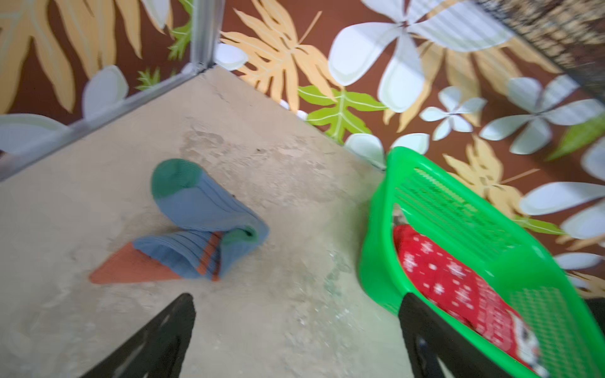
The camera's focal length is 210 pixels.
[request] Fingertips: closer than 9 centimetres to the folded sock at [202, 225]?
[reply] nope
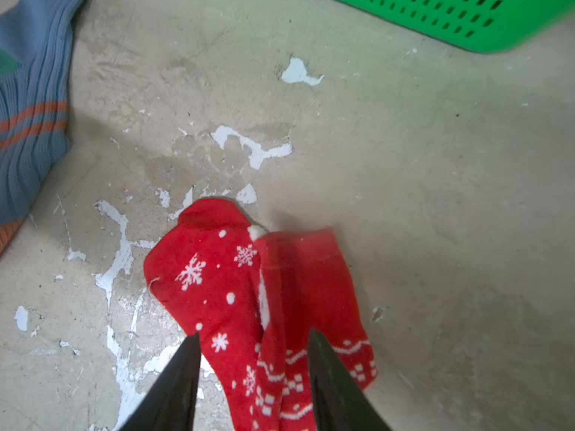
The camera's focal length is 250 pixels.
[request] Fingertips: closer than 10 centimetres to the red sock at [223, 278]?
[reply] yep
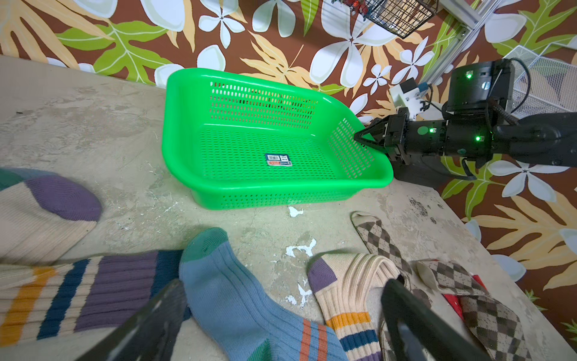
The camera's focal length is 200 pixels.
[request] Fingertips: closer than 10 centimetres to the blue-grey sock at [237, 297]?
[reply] nope
